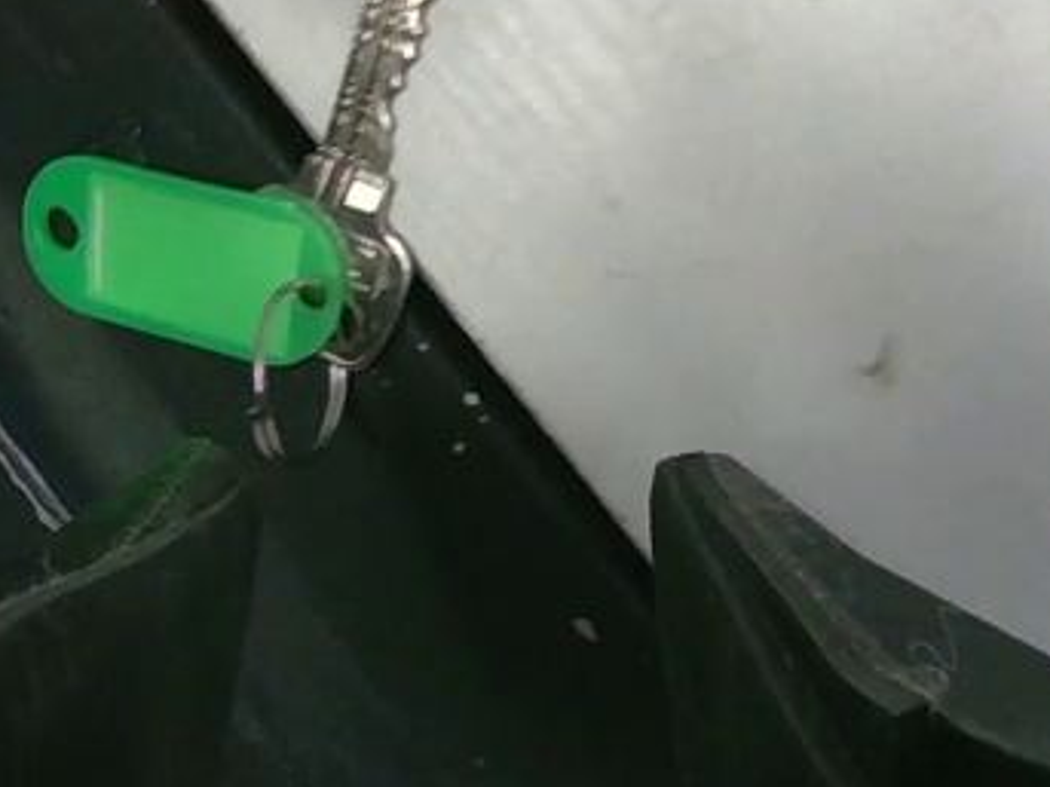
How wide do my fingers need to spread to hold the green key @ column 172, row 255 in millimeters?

22

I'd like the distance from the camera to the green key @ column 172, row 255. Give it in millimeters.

175

